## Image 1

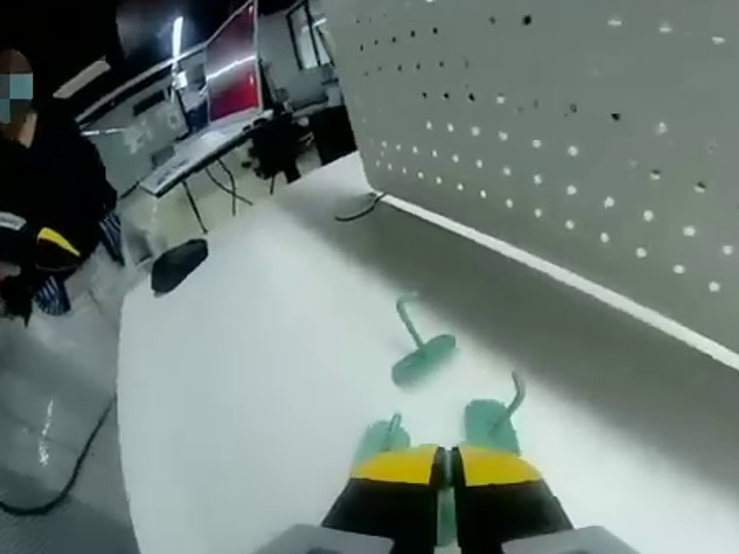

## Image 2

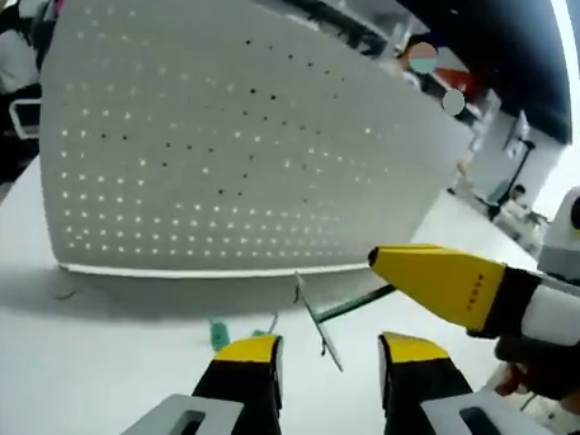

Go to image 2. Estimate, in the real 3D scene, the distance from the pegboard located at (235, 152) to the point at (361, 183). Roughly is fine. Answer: Around 21 centimetres
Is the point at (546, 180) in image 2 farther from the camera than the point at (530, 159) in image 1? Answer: Yes
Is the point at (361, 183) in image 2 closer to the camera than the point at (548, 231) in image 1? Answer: No
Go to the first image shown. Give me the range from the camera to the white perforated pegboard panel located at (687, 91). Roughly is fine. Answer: Around 9 centimetres
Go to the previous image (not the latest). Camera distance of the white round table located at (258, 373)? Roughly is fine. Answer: Around 25 centimetres
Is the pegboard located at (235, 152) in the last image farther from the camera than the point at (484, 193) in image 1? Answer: Yes
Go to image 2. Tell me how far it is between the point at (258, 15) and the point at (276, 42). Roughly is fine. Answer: Around 4 centimetres
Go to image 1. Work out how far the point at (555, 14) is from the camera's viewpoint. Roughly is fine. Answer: Around 12 centimetres
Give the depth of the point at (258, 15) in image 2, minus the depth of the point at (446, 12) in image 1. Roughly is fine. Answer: 4 centimetres
